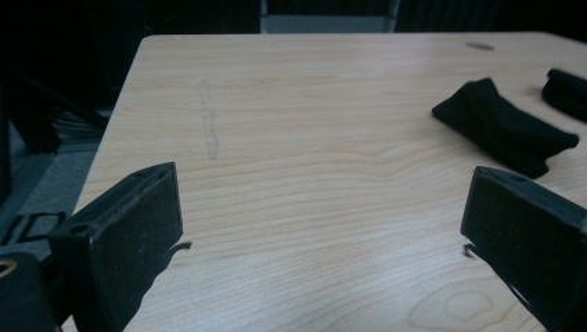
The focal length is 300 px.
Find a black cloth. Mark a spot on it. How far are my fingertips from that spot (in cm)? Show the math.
Where the fingertips would meet: at (319, 186), depth: about 11.4 cm
Black cloth: at (518, 139), depth: about 21.9 cm
Forward = object depth - fingertip depth = 21.9 - 11.4 = 10.5 cm
Right of the fingertips: about 15.5 cm
Down from the fingertips: about -2.7 cm
Straight-line distance = sqrt(forward^2 + right^2 + down^2) = sqrt(10.5^2 + 15.5^2 + (-2.7)^2) = 18.9 cm
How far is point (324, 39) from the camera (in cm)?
49.9
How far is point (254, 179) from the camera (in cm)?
20.1
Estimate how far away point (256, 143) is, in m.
0.236
